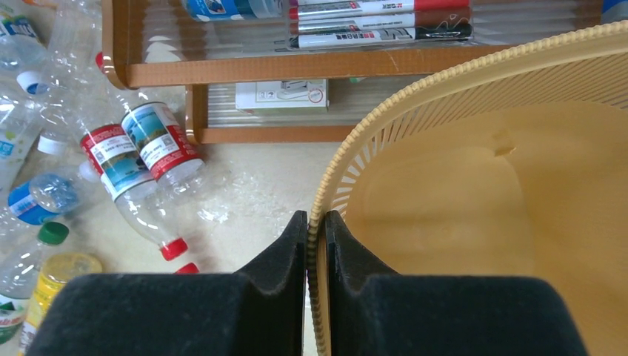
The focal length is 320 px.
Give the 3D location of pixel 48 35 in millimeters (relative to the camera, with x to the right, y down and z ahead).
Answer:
(-403, -218, 468)

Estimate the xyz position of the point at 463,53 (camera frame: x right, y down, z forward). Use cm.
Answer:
(11.4, -10.2, 25.1)

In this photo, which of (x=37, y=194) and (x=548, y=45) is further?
(x=37, y=194)

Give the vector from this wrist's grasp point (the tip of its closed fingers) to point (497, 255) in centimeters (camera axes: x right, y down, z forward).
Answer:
(11.0, 2.9, 4.5)

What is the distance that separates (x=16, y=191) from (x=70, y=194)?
0.215 feet

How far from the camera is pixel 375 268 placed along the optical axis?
0.083 meters

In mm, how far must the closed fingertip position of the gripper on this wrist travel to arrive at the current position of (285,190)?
291

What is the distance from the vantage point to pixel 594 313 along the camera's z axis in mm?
177

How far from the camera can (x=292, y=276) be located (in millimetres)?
79

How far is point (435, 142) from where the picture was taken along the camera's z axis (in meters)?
0.166

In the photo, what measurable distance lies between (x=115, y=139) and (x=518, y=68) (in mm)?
447

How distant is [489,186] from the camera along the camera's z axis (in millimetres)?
185

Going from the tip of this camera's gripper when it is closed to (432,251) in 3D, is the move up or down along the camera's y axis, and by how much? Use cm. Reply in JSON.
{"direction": "down", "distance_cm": 2.5}

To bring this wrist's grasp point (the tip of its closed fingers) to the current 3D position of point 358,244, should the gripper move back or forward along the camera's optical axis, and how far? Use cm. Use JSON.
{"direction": "back", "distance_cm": 4.9}

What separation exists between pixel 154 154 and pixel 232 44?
192 mm

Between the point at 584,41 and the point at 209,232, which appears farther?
the point at 209,232

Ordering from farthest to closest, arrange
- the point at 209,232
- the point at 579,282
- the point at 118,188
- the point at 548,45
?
1. the point at 209,232
2. the point at 118,188
3. the point at 579,282
4. the point at 548,45

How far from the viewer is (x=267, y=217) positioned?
441mm

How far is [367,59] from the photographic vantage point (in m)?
0.261

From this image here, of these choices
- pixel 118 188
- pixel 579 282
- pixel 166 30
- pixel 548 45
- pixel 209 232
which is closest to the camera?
pixel 548 45

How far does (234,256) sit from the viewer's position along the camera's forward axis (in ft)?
1.473

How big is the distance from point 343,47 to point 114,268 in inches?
17.98

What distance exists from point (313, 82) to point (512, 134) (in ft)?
0.818

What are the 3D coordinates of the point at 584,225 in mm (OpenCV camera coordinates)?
(149, 24, 177)

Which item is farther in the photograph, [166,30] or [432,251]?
[166,30]

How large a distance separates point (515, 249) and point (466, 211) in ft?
0.137

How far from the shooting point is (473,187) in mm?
184
